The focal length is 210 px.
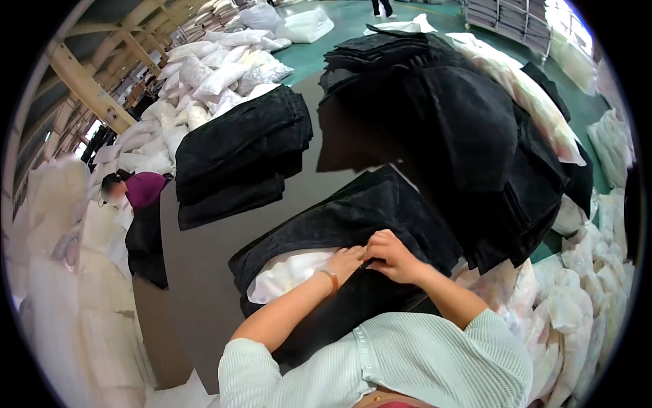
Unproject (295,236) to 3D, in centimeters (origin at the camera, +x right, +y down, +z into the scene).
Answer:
(-6.2, 5.2, 47.3)

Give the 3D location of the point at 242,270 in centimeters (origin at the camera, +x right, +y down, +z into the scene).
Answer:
(-21.0, 14.9, 50.4)

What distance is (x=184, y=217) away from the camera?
0.809 metres

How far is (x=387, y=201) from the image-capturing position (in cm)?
48.4

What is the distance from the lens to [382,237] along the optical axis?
369 millimetres

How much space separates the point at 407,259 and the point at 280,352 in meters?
0.402

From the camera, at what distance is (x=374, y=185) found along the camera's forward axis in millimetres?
533

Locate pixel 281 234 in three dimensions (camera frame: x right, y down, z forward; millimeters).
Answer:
(-100, 52, 497)

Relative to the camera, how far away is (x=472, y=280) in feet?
2.854

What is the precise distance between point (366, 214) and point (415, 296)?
0.805 feet

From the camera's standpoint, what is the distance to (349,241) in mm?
459

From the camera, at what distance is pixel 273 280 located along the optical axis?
0.442 meters

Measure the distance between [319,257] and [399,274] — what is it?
18.5 centimetres

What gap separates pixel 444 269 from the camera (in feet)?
1.465

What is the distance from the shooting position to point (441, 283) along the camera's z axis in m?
0.320
